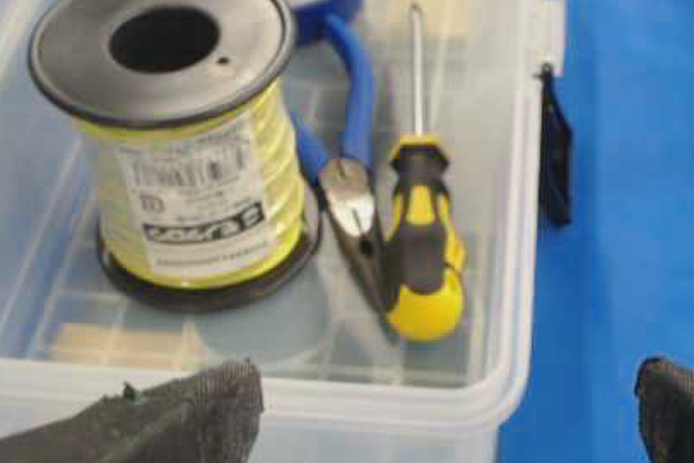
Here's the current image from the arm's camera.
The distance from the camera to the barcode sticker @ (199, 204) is 13.3 in.
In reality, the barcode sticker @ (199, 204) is 1.6 in wide.
